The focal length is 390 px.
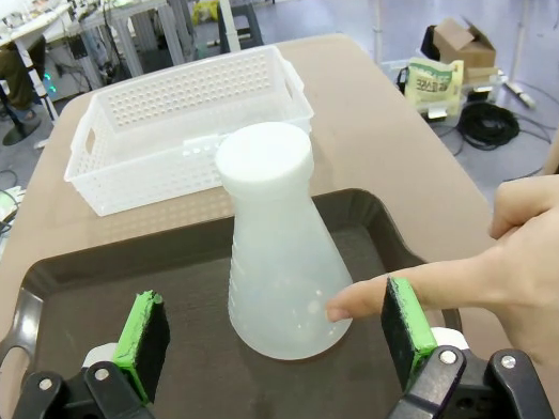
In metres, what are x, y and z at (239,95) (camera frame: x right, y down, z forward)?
(-0.059, -0.173, 0.570)

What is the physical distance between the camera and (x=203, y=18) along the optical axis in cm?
329.8

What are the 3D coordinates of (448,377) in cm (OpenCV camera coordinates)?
(4.1, 4.0, 8.1)

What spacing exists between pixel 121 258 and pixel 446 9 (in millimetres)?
3941

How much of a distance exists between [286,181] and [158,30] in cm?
291.5

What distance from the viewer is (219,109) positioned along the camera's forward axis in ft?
1.856

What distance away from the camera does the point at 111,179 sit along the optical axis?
39.9 centimetres

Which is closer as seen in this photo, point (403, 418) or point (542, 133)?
point (403, 418)

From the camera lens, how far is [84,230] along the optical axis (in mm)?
433

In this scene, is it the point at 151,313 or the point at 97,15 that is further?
the point at 97,15

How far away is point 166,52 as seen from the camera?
2.514 metres

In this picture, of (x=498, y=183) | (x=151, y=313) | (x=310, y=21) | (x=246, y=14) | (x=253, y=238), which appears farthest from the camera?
(x=310, y=21)

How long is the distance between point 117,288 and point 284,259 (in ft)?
0.755

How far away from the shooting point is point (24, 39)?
190.8 centimetres

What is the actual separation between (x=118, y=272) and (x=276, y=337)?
207mm

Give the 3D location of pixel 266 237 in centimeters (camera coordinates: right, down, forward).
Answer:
(-0.7, 1.5, 20.3)

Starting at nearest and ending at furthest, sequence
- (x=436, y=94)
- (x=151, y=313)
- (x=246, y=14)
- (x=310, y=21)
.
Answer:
(x=151, y=313), (x=436, y=94), (x=246, y=14), (x=310, y=21)

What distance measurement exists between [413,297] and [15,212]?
815 millimetres

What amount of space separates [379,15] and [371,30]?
1.241m

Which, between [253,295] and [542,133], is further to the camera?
[542,133]

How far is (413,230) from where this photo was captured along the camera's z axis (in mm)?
367

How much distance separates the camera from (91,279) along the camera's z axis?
370 millimetres

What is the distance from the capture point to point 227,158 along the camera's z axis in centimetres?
19.2
